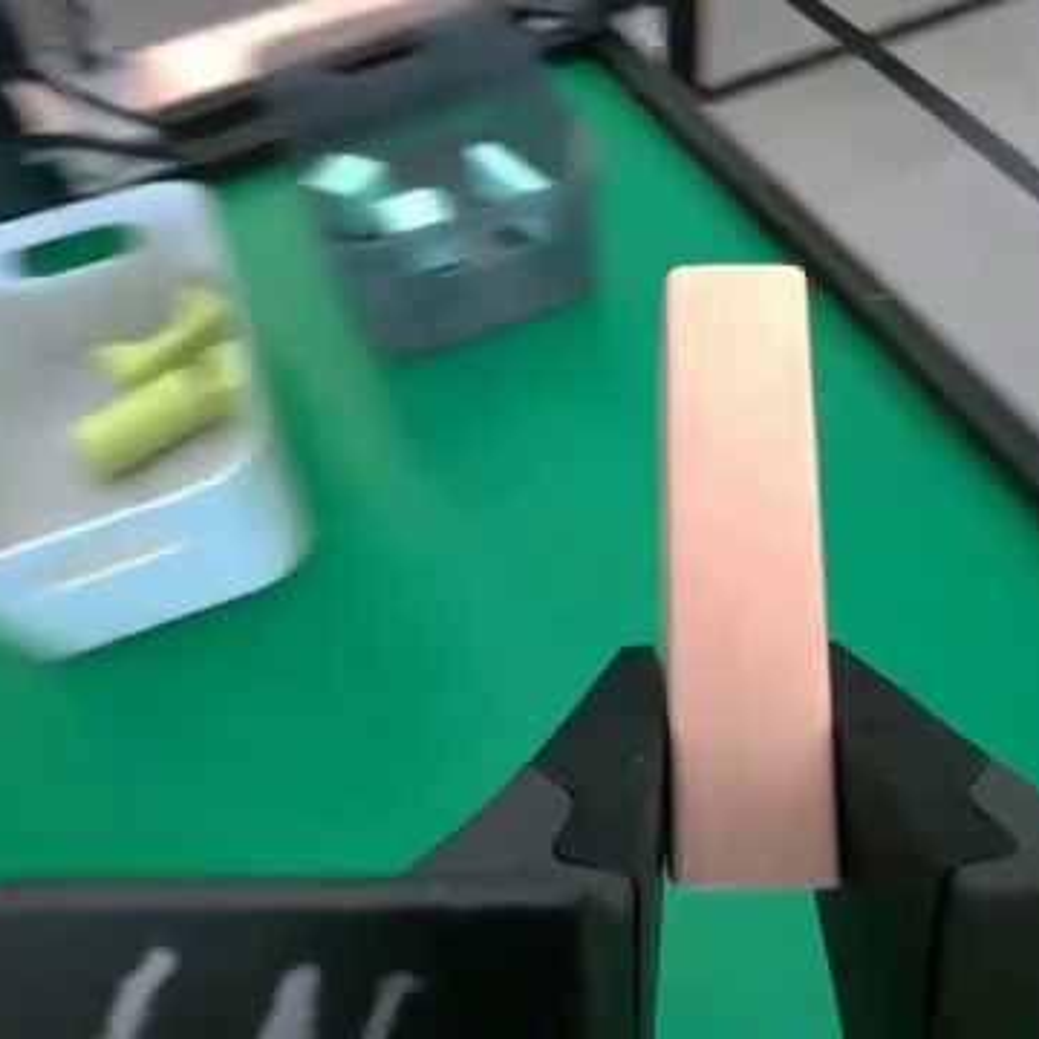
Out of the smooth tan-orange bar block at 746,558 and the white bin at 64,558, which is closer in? Looks like the smooth tan-orange bar block.
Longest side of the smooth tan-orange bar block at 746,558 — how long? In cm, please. around 6.2 centimetres
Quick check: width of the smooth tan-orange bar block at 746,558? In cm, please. roughly 1.5 centimetres
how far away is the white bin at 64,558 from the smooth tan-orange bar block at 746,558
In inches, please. They're about 13.0 inches apart.
